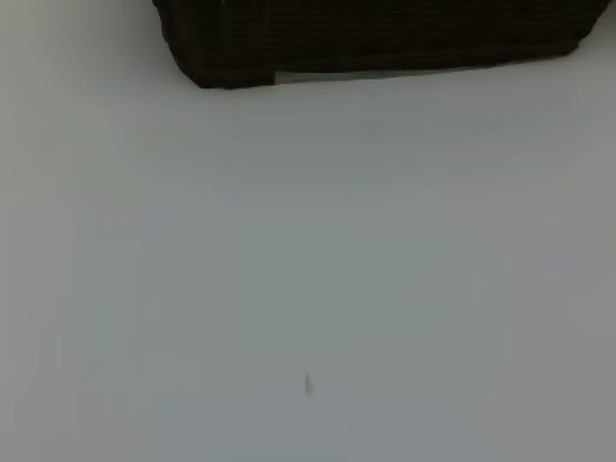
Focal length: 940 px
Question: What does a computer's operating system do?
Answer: It manages the computer's hardware and lets other programs run on it.

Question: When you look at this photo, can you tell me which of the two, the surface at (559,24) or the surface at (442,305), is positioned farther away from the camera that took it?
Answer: The surface at (559,24).

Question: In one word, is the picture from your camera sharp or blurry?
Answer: Blurry

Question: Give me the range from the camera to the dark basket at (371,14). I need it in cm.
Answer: Approx. 49.7 centimetres.

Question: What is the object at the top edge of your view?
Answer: A dark woven-looking basket.

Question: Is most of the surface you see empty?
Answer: Yes, mostly empty.

